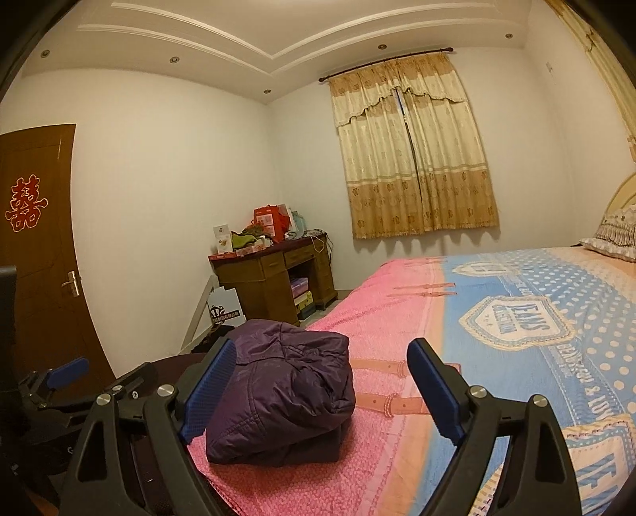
The photo places pixel [330, 190] at a depth of 2.4 m.
The photo places pixel [303, 449] at a depth of 0.3 m.
The photo places pixel [199, 259] at a depth of 1.7 m.
The photo places pixel [361, 347] at a depth of 0.6 m.
The photo places pixel [413, 330] at a depth of 0.6 m.
The photo places pixel [127, 200] at a depth of 1.2 m.
The photo places pixel [166, 341] at a depth of 1.4 m.
